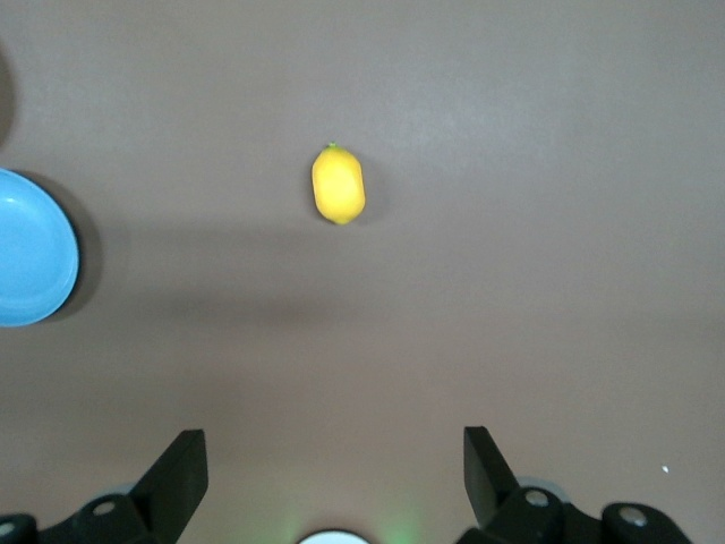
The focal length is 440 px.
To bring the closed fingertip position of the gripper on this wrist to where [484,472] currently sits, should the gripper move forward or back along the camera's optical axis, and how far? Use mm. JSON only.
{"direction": "back", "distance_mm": 42}

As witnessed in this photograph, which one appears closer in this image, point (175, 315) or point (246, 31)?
point (246, 31)

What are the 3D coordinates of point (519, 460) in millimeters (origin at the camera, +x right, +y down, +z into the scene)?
(222, 269, 627)

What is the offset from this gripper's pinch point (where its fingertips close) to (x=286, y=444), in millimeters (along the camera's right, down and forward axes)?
(-102, 183, 458)

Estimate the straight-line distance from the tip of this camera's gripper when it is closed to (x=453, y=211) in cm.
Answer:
42.0

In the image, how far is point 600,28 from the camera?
49.2 cm

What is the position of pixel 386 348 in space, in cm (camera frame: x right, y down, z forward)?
(2.9, 10.0, 58.6)

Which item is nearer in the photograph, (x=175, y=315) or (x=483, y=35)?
(x=483, y=35)

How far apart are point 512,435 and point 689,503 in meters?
0.29

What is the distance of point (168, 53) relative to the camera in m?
0.50

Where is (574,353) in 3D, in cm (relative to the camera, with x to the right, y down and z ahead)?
(28.2, 10.7, 58.7)

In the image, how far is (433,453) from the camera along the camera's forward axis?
625 mm

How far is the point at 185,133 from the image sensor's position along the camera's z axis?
52.0 cm

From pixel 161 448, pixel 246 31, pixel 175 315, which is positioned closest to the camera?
pixel 246 31

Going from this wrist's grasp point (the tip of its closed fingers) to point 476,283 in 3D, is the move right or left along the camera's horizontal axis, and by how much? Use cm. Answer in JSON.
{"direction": "right", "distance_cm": 15.4}

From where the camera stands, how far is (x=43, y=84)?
0.51 m

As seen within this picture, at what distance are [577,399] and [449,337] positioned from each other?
20.5cm

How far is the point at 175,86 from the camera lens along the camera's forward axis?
50.8cm

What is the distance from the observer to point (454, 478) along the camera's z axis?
63.5 centimetres

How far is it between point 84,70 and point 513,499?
61.2cm

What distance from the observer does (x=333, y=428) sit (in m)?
0.61

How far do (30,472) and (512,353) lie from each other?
71.1 centimetres

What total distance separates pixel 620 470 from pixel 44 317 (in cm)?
81.5

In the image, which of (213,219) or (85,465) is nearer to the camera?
(213,219)

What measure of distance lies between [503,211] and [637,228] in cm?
17.2

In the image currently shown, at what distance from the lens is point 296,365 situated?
0.59 m

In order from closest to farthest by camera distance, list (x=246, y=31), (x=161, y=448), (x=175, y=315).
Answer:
(x=246, y=31) → (x=175, y=315) → (x=161, y=448)
